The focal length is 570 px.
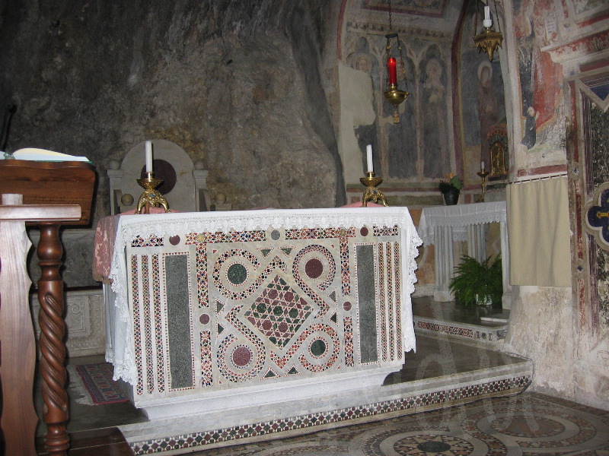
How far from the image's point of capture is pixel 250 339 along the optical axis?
12.0ft

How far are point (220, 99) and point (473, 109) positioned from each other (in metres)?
4.06

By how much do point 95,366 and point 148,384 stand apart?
2.29 m

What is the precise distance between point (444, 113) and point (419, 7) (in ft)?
5.46

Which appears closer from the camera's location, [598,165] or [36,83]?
[598,165]

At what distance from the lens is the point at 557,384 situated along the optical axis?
451 centimetres

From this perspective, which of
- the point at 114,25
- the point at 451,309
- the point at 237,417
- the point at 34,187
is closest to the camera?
the point at 34,187

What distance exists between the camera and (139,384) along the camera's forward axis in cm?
340

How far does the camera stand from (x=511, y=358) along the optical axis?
4.84 meters

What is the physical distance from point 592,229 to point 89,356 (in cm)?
498

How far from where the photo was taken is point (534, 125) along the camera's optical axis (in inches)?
188

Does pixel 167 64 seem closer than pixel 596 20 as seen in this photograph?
No

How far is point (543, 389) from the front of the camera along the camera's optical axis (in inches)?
182

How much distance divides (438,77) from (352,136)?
1876 mm

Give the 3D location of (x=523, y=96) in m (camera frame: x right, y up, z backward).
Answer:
(1.87, 1.13, -4.86)

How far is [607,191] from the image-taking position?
13.7 feet

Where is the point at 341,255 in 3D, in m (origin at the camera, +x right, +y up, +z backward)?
(0.25, -0.19, -3.92)

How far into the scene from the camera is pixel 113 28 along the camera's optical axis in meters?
8.35

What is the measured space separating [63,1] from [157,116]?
2.05 meters

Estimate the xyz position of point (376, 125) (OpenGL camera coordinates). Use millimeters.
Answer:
(1087, 1559, -8586)

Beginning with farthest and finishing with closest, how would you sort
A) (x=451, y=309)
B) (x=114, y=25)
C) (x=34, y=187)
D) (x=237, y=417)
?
(x=114, y=25) > (x=451, y=309) > (x=237, y=417) > (x=34, y=187)

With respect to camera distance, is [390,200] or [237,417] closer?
[237,417]

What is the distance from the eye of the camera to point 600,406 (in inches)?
165
